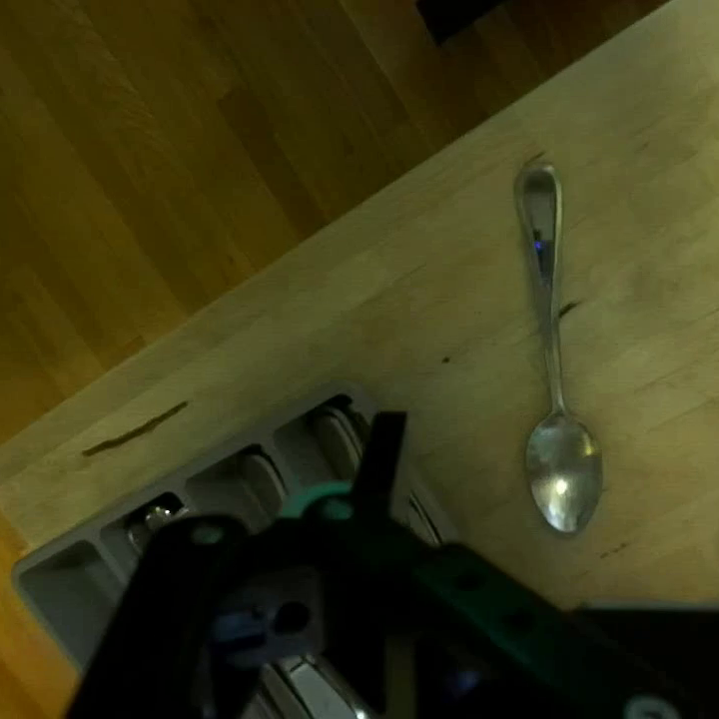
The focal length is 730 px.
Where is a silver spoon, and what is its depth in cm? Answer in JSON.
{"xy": [562, 452], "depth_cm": 39.1}
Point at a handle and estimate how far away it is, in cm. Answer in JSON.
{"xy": [535, 181], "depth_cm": 37.0}
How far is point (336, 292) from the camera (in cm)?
40.3
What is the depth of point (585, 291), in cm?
38.2
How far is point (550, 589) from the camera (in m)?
0.43
